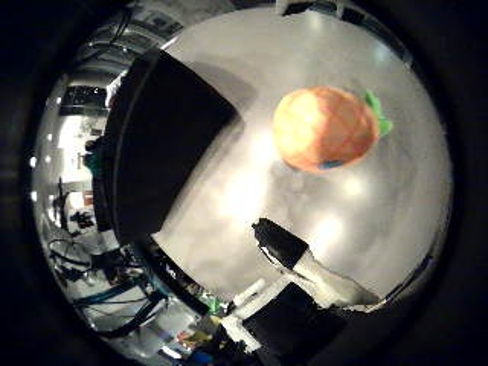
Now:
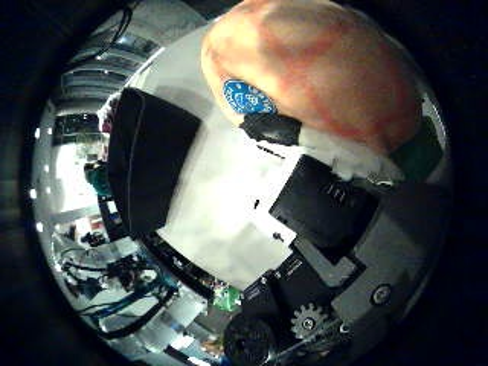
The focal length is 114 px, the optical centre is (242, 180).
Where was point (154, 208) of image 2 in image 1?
[151, 215]
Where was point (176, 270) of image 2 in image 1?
[166, 278]
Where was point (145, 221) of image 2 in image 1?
[138, 229]
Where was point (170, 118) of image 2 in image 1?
[196, 94]
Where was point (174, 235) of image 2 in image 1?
[171, 244]
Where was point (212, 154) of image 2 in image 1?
[245, 162]
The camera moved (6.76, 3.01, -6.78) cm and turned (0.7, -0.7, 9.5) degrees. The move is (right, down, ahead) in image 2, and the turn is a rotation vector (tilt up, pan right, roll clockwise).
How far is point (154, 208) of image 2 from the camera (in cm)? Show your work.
Same point in image 1: (151, 215)
Lens distortion: too large to triangulate
Depth ≈ 26.7 cm
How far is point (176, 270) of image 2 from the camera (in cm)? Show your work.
Same point in image 1: (166, 278)
Lens distortion: too large to triangulate
Depth ≈ 34.9 cm
